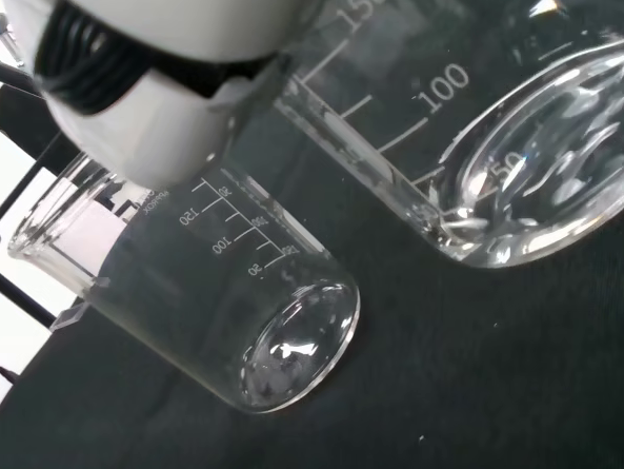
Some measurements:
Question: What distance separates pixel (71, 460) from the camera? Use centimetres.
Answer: ~30.2 centimetres.

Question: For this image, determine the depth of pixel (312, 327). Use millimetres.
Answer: ~231 millimetres.

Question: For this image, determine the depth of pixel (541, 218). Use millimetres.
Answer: ~184 millimetres.

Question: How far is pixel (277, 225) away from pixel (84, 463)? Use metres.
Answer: ~0.149 metres.

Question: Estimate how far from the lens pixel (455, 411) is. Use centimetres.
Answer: ~16.0 centimetres.

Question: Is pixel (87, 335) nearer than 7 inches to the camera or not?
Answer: No.

